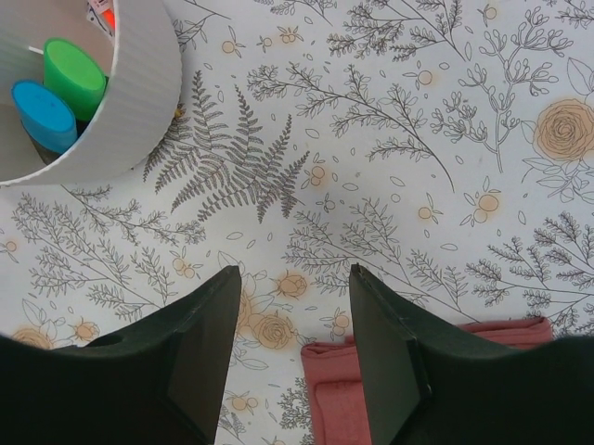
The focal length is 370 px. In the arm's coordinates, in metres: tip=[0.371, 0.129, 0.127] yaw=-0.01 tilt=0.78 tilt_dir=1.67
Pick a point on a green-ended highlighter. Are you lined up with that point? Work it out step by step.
Green-ended highlighter: pixel (75, 78)
Spot straight below the gripper: (312, 238)
Offset right in the picture ~ -0.092 m
Offset up in the picture ~ 0.080 m
Picture right, in the arm's axes = (cos(yaw), sin(yaw)) = (cos(-0.01), sin(-0.01)) = (1.000, -0.010)
Picture up, in the arm's axes = (-sin(yaw), cos(yaw)) = (0.010, 1.000)
Move = offset right * picture right + offset up * picture up = -0.092 * (1.000, -0.010) + 0.080 * (0.010, 1.000) = (-0.091, 0.081) m
Goal = tip + move = (0.371, 0.129) + (-0.091, 0.081) = (0.280, 0.210) m
Length of the move = sqrt((-0.091)**2 + 0.081**2) = 0.122 m
Lined up (within 0.02 m)? 0.122 >= 0.02, so no
